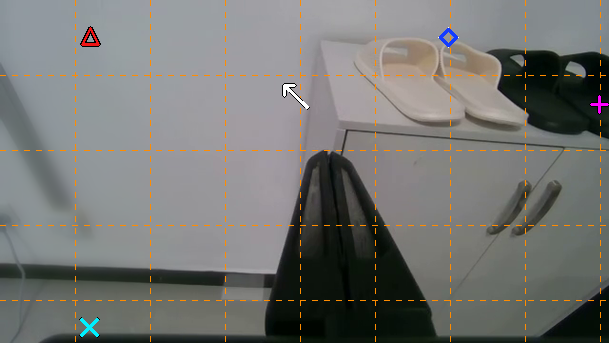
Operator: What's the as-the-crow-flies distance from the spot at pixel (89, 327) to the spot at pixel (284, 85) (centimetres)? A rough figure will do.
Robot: 85 centimetres.
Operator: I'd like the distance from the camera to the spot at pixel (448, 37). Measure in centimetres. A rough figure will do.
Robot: 61 centimetres.
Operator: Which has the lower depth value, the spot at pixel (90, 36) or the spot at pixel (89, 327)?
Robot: The spot at pixel (90, 36).
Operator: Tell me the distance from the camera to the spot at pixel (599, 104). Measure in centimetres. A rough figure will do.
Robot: 42 centimetres.
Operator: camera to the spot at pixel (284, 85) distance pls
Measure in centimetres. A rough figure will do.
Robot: 63 centimetres.
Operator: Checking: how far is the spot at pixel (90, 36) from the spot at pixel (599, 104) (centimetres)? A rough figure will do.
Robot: 83 centimetres.
